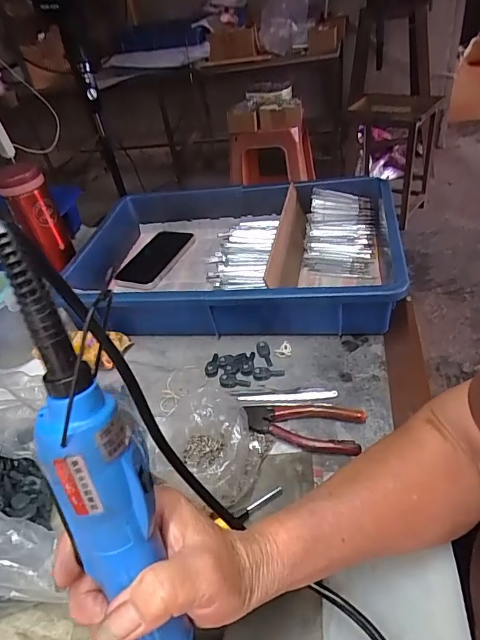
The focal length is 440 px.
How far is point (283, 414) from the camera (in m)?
0.424
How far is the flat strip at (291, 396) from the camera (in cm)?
46.6
